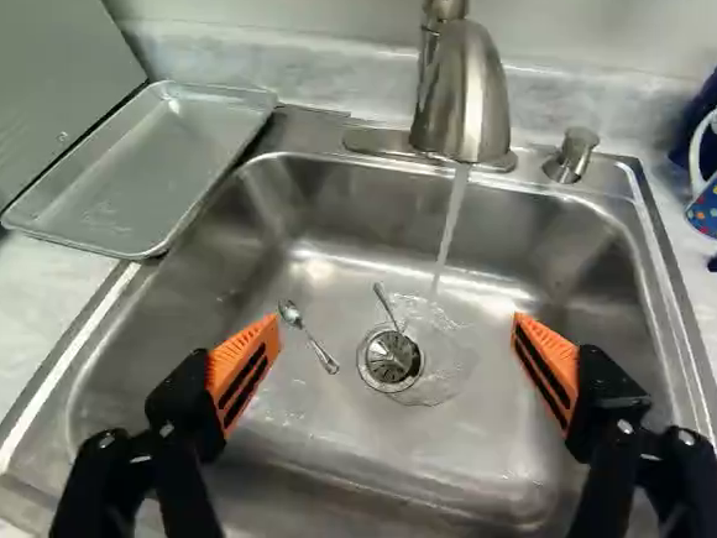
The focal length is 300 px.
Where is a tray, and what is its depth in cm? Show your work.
Pixel: (153, 178)
Endpoints: (70, 245), (235, 87)
Span in the image = √((235 - 70)² + (245 - 87)²) = 228 px
True span ≈ 32.2 cm
Depth = focal length × true span / span in the image = 300 × 32.2 / 228 = 42.4 cm
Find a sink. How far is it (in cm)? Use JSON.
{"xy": [209, 277], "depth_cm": 40.1}
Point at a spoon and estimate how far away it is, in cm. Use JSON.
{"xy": [291, 314], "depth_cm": 51.2}
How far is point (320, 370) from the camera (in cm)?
48.0
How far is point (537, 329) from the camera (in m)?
0.154
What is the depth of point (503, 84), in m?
0.181
